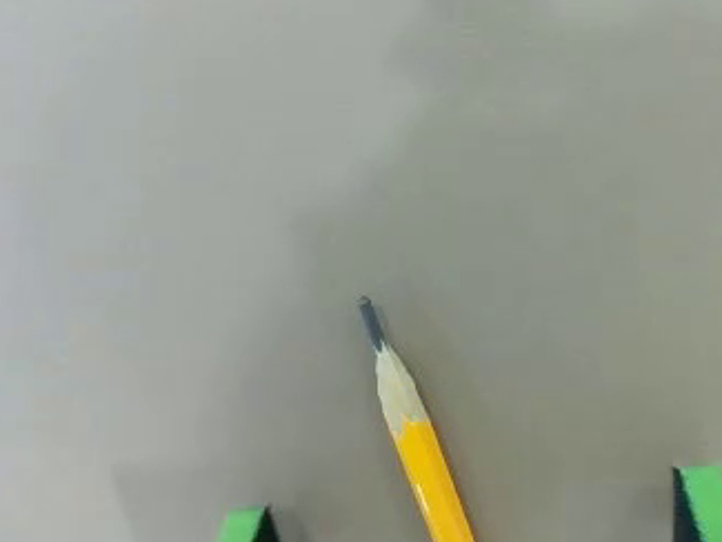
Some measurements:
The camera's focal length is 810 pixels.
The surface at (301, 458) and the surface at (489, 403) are 3.8 cm apart.
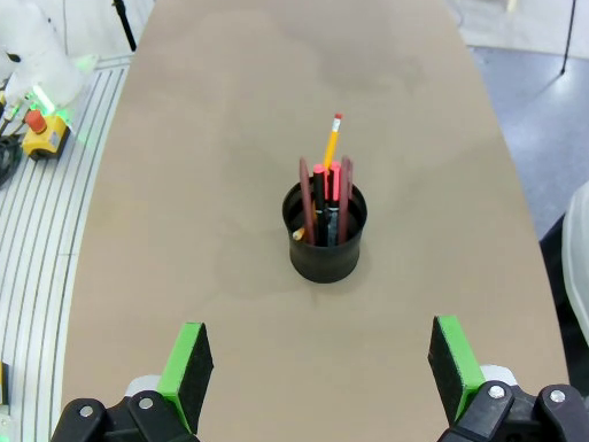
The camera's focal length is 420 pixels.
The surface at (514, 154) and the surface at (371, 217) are 149.6 cm apart.
